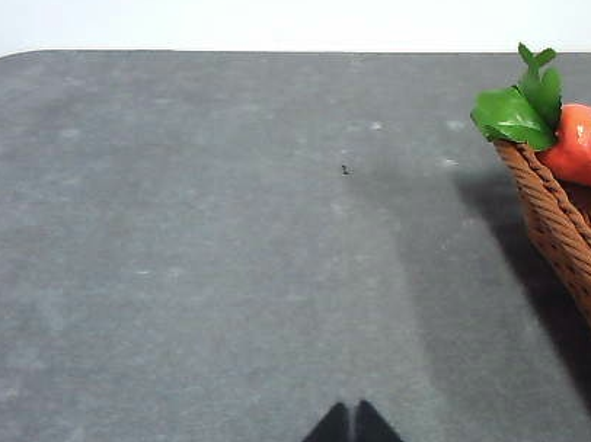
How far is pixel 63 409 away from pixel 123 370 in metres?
0.031

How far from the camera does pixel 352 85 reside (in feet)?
2.131

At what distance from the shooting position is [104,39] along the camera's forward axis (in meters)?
0.739

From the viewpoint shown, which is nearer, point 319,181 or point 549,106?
point 549,106

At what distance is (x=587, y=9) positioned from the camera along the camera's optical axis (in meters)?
0.707

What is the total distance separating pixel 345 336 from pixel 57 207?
0.746ft

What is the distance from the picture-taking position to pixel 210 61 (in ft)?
2.347

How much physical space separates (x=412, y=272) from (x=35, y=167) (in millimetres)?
292

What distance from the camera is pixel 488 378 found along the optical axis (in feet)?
0.968

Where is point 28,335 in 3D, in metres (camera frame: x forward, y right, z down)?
(0.337, -0.131, 0.057)

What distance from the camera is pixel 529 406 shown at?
0.916ft

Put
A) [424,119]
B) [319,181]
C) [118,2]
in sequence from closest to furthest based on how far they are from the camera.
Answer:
1. [319,181]
2. [424,119]
3. [118,2]

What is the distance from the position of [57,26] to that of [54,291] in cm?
45.3

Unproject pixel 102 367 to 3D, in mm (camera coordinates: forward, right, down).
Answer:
(314, -89, 68)

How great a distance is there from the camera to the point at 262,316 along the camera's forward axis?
34.2 centimetres

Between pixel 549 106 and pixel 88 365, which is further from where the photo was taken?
pixel 549 106

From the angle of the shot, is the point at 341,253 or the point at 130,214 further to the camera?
the point at 130,214

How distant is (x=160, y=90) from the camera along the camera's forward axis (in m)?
0.641

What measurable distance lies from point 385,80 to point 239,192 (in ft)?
0.859

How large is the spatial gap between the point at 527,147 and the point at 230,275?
0.178 metres

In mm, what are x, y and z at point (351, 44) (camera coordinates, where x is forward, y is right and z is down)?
(735, 62, -193)

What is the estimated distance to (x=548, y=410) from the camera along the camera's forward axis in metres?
0.276

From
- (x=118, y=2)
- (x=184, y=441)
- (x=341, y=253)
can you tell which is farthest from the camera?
(x=118, y=2)
